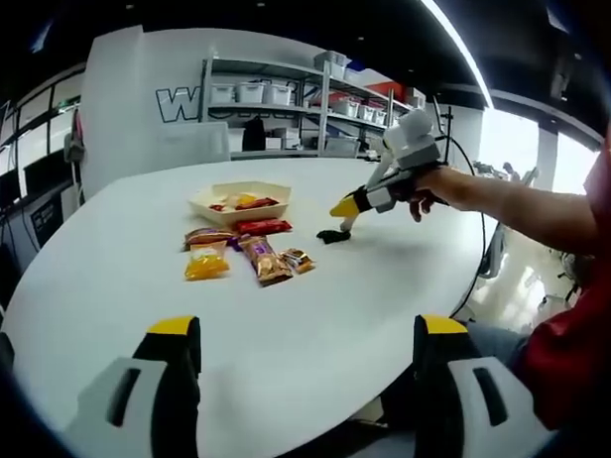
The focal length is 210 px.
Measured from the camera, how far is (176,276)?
0.211 m

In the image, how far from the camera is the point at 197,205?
34.0cm

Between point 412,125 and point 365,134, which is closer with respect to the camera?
point 412,125

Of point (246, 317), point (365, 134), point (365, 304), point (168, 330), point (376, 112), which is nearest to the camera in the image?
point (168, 330)

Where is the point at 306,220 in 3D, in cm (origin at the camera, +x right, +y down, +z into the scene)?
(0.3, -1.6, 38.8)

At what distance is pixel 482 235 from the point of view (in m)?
0.385

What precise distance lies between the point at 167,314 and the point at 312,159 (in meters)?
1.289

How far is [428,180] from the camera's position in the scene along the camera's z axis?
0.243m

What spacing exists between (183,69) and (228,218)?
2748 millimetres

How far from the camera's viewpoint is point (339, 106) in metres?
2.731

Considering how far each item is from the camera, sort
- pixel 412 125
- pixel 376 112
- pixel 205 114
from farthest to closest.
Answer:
pixel 376 112, pixel 205 114, pixel 412 125

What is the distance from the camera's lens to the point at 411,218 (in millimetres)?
441

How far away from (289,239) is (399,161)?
0.638 feet

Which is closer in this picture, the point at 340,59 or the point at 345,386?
the point at 345,386

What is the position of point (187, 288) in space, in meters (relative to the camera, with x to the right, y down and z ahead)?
(-0.128, 0.066, 0.196)

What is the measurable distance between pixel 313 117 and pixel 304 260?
10.342 feet

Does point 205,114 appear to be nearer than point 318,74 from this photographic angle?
Yes

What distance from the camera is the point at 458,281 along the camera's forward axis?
0.758 feet

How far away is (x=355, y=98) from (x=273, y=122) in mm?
1644

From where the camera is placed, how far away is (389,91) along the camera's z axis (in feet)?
10.442

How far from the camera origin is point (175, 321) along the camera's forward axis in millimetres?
85

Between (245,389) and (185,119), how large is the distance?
9.083 ft

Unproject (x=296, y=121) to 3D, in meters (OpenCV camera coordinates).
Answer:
(-0.140, -1.597, 2.829)
